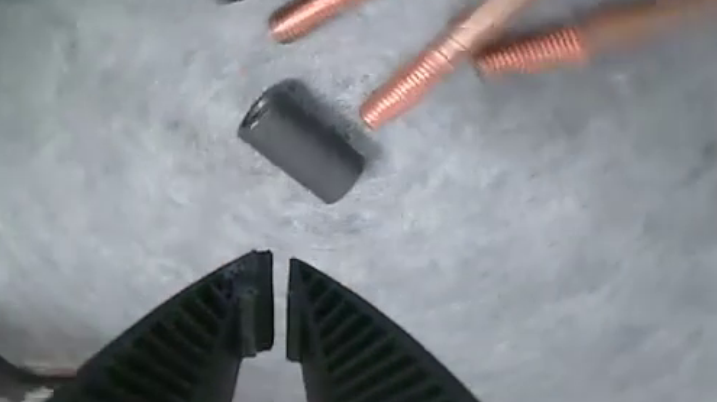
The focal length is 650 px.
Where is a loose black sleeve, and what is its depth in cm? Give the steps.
Location: (306, 140)
Edges: (280, 168), (327, 121)
Apparent span = sqrt((327 - 280)**2 + (168 - 121)**2) = 66 px
True span ~ 1.9 cm
Distance from the camera = focal length * true span / apparent span = 650 * 1.9 / 66 = 18.7 cm
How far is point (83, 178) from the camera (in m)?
0.206
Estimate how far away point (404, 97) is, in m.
0.179
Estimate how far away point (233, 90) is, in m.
0.188
